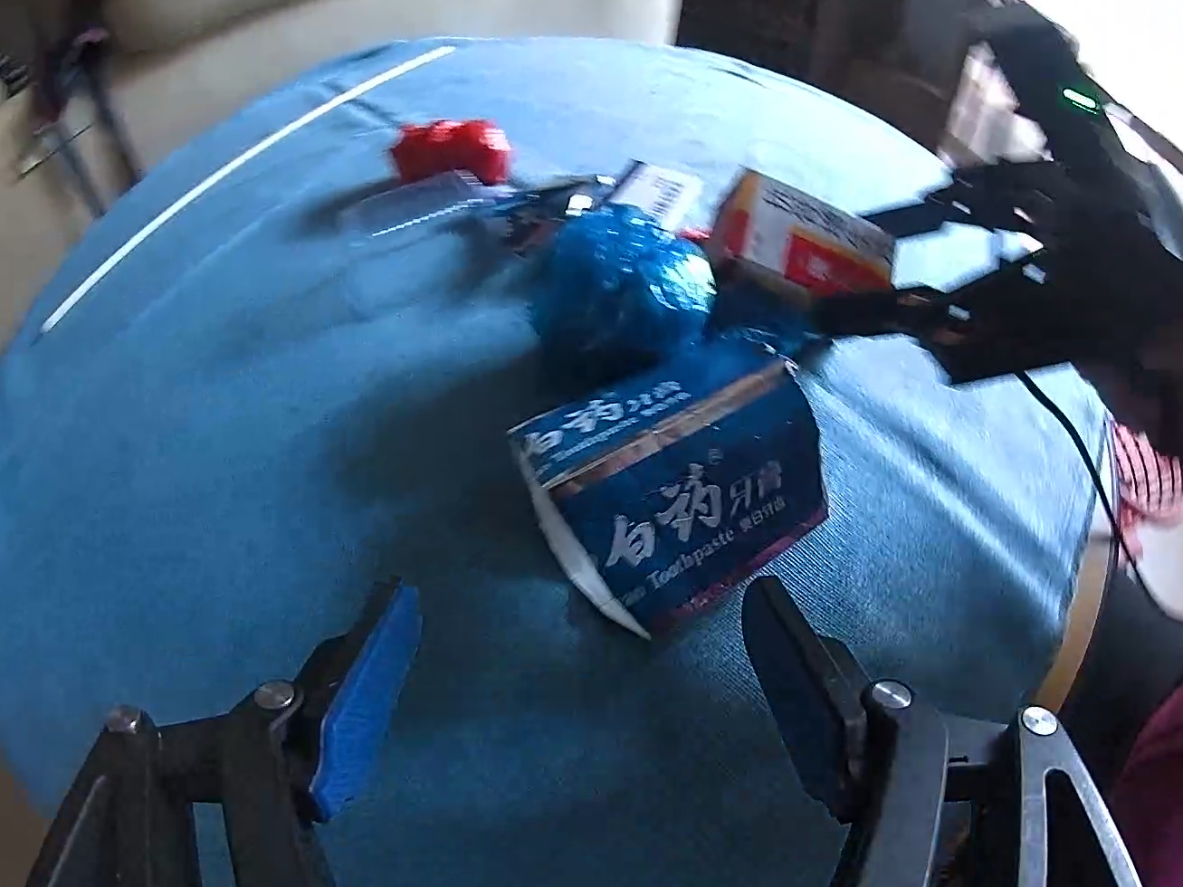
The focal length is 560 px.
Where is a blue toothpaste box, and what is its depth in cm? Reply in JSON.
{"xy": [671, 482], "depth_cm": 16.2}
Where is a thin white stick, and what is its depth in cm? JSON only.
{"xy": [359, 90], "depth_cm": 48.1}
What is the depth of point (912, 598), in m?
0.18
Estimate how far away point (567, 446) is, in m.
0.17
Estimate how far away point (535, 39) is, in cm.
59.4
